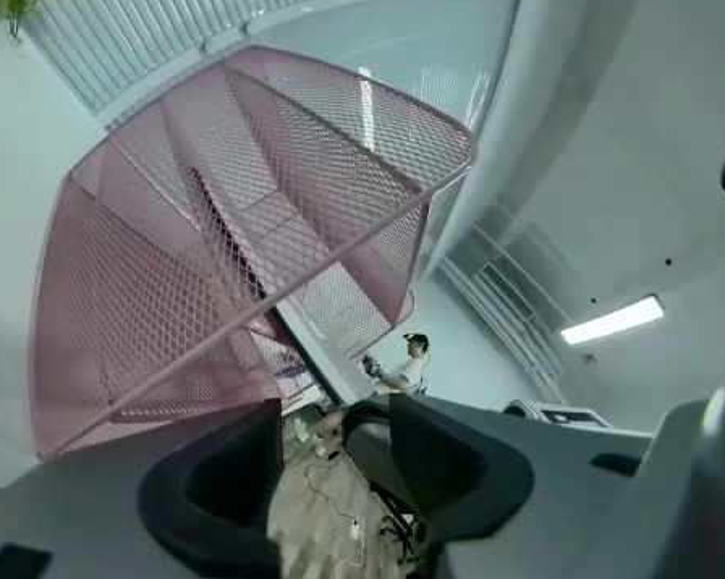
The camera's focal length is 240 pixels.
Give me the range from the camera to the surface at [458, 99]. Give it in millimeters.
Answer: I'd say 951 millimeters.
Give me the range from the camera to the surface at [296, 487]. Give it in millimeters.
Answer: I'd say 1520 millimeters.
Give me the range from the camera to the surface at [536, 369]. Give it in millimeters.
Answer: I'd say 2859 millimeters.
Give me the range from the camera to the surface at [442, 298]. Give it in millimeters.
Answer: I'd say 3619 millimeters.
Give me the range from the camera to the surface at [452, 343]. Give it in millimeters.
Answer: I'd say 3382 millimeters.
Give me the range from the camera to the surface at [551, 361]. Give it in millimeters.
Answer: I'd say 2834 millimeters.
